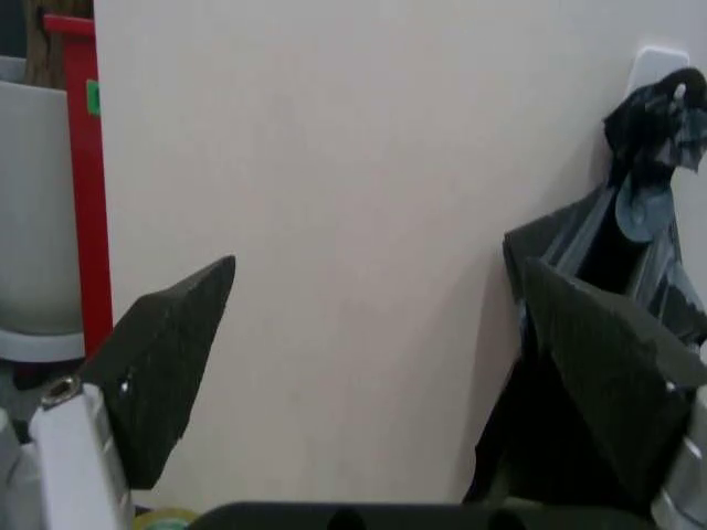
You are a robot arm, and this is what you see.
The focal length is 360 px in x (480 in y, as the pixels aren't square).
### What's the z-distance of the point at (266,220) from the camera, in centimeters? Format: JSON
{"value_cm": 43.4}

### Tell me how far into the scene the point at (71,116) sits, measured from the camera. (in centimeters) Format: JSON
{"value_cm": 56.3}

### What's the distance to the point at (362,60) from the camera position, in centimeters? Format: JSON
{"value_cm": 37.8}

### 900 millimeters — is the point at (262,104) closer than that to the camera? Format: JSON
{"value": true}

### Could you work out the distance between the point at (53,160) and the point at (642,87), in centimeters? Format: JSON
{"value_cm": 88.9}

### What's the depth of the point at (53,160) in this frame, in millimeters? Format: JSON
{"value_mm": 658}

